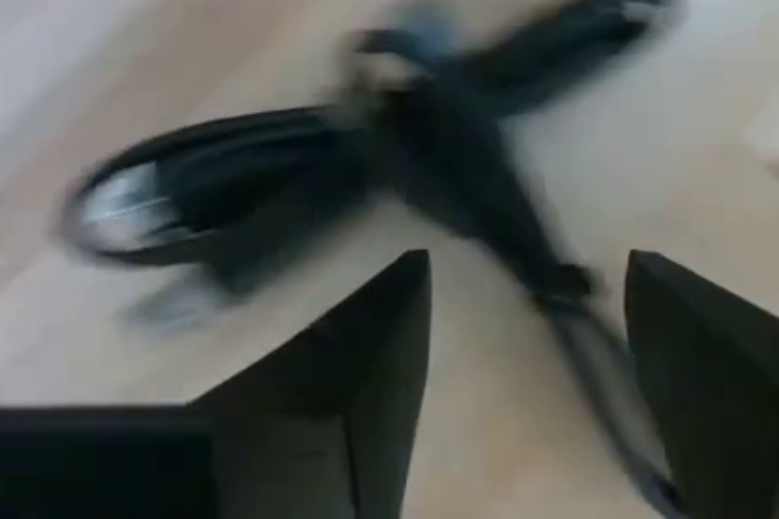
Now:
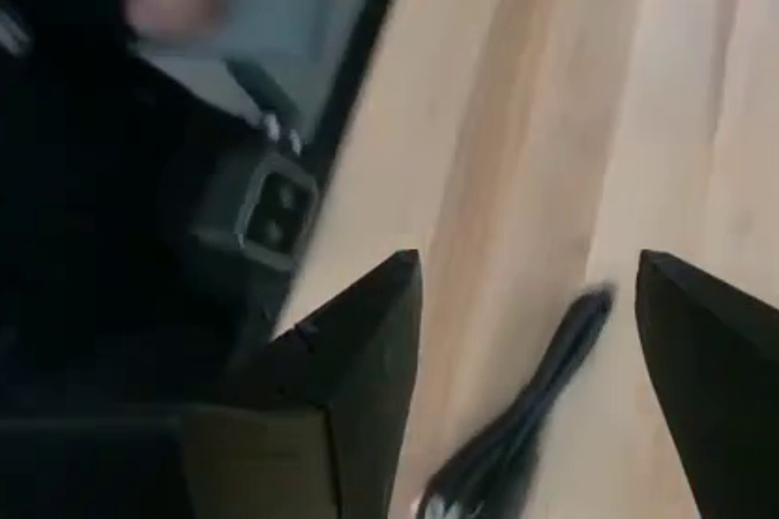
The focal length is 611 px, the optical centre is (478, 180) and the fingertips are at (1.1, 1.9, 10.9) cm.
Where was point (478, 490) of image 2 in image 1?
[213, 198]
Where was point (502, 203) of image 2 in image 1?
out of view
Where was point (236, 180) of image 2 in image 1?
out of view
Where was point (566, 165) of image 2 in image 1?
out of view
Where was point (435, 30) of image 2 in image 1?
out of view
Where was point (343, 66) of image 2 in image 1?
out of view
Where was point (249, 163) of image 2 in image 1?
out of view
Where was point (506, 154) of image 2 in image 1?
out of view
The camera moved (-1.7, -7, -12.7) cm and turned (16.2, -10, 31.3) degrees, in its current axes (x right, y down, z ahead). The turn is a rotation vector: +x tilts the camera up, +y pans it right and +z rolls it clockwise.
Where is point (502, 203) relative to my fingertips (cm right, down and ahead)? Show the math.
Same point in image 1: out of view, so can't triangulate
Depth ≈ 29.0 cm
Right of the camera = (x - centre x) * depth / focal length = (502 - 478) * 29.0 / 611 = 1.1 cm
Down from the camera = (y - centre y) * depth / focal length = (203 - 180) * 29.0 / 611 = 1.1 cm
From the fingertips = (right, down, depth) - fingertips = (1.1, 1.1, 29.0) - (1.1, 1.9, 10.9) = (0.0, -0.8, 18.1) cm
Between the fingers? no
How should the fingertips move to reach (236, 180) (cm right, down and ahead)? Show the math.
Same point in image 1: out of view, so can't triangulate
Depth ≈ 28.7 cm
Right of the camera = (x - centre x) * depth / focal length = (236 - 478) * 28.7 / 611 = -11.4 cm
Down from the camera = (y - centre y) * depth / focal length = (180 - 180) * 28.7 / 611 = 0.0 cm
From the fingertips = (right, down, depth) - fingertips = (-11.4, 0.0, 28.7) - (1.1, 1.9, 10.9) = (-12.5, -1.9, 17.8) cm
Between the fingers? no
